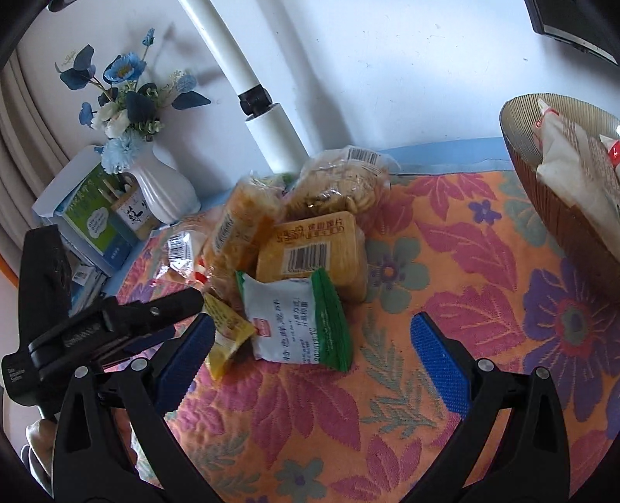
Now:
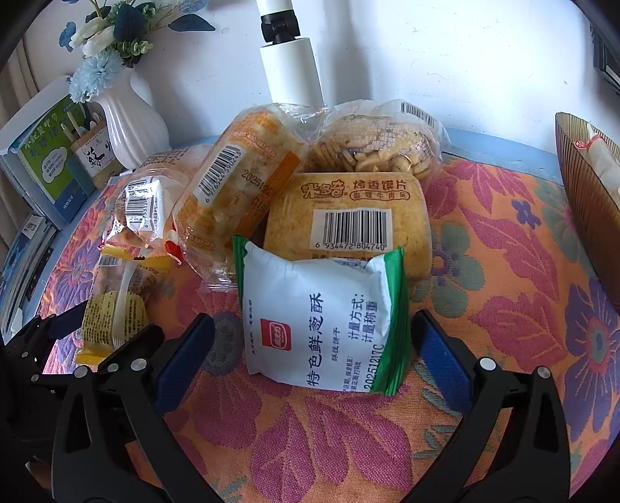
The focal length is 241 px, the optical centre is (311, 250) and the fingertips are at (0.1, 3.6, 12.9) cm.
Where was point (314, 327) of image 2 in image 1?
[279, 320]
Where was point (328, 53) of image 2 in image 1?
[304, 105]
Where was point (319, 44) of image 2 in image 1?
[295, 100]
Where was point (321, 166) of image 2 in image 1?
[295, 214]
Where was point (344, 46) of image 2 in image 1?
[315, 97]
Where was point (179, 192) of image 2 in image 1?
[204, 240]
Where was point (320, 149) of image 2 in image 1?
[292, 202]
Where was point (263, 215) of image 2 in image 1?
[255, 256]
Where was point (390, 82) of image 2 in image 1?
[362, 117]
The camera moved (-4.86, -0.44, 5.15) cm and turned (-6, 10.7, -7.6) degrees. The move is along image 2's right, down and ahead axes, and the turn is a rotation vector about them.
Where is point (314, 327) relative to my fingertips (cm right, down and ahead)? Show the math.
Same point in image 1: (279, 320)
Lens distortion: small
With the camera's turn undone = (279, 320) rotated by (6, -10.7, 7.6) degrees = (225, 288)
Parallax in x = 225 - 314 = -89 px
Pixels from centre = 225 - 311 = -86 px
Depth = (focal length * move right - pixels from centre * move ahead) / parallax = (241 * (-4.86) - (-86) * 5.15) / (-89) = (-1171.26 - (-442.9)) / (-89) = -728.36 / (-89) = 8.2 cm
Right of the camera = (x - centre x) * depth / focal length = (314 - 311) * 8.2 / 241 = 0.1 cm
Down from the camera = (y - centre y) * depth / focal length = (327 - 250) * 8.2 / 241 = 2.6 cm
Offset = (right, down, depth) - fingertips = (0.1, 2.6, 8.2) - (0.1, 3.6, 12.9) = (0.0, -1.0, -4.7) cm
If I closed now, would that point be between the fingertips? no
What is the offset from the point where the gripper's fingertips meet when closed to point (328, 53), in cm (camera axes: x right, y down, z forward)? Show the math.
Same point in image 1: (304, 105)
Lens distortion: large, but it has little effect on this depth
With the camera's turn undone = (304, 105) rotated by (6, -10.7, 7.6) degrees = (279, 63)
Parallax in x = 279 - 328 = -49 px
Pixels from centre = 279 - 311 = -32 px
Depth = (focal length * move right - pixels from centre * move ahead) / parallax = (241 * (-4.86) - (-32) * 5.15) / (-49) = (-1171.26 - (-164.8)) / (-49) = -1006.46 / (-49) = 20.5 cm
Right of the camera: about 1.9 cm
Down from the camera: about -22.6 cm
Offset = (right, down, depth) - fingertips = (1.9, -22.6, 20.5) - (0.1, 3.6, 12.9) = (1.8, -26.2, 7.6) cm
If I closed now, would that point be between the fingertips? no
